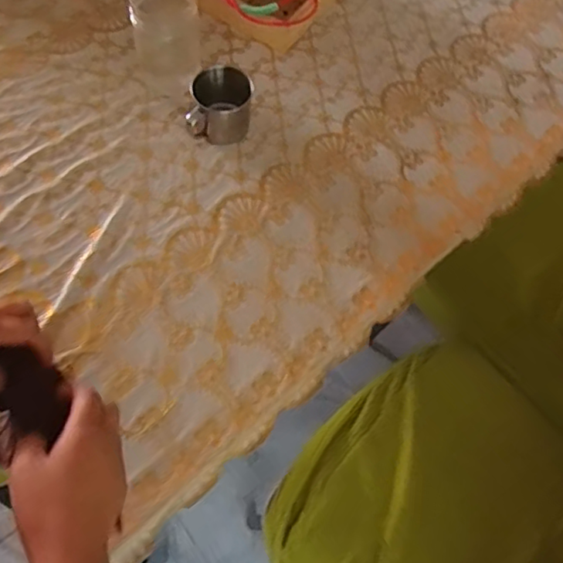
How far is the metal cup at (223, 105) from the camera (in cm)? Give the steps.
Endpoints: (219, 65), (219, 146)
True size ≈ 9.9 cm
Size in pixels = 146 − 65 = 81 px
Focal length ≈ 580 px
Depth = focal length × true size / size in pixels = 580 × 9.9 / 81 = 70.9 cm
